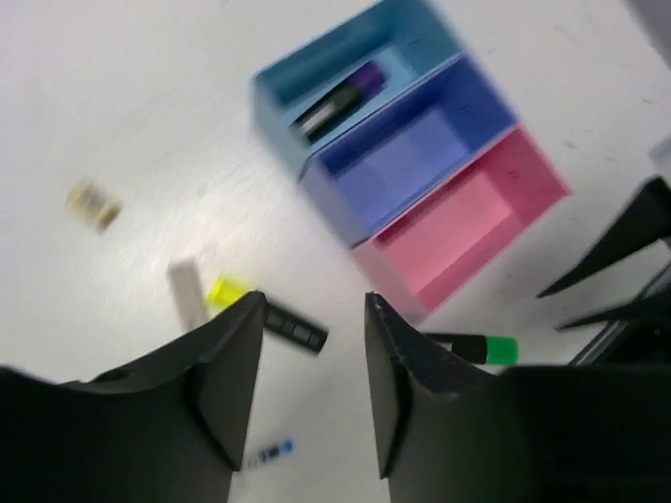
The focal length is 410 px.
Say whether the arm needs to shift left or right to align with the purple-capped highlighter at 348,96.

Right.

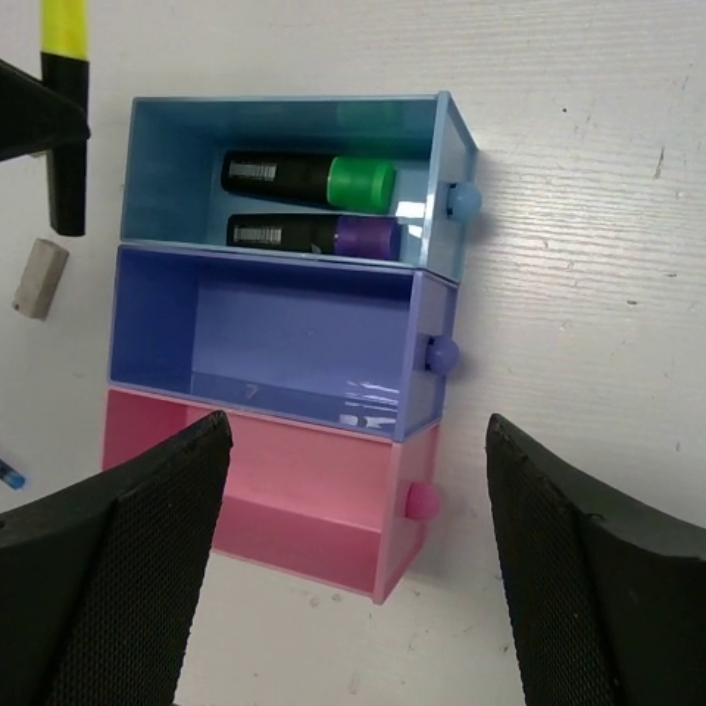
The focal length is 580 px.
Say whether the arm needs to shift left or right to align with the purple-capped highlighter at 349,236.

Left.

